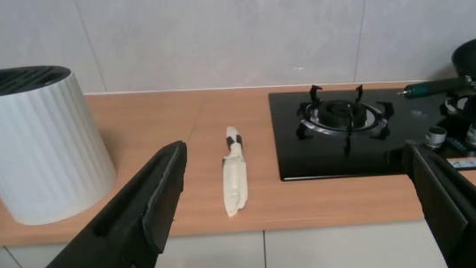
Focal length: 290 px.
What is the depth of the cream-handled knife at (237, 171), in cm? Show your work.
Physical span: about 4.0 cm
Edge pixels: (223, 171), (246, 171)
Span in pixels = 246 - 223 = 23 px
Depth = focal length * physical span / span in pixels = 290 * 4.0 / 23 = 50.4 cm
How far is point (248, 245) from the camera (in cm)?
50.1
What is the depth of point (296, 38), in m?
0.852
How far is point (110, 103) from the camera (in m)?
0.824
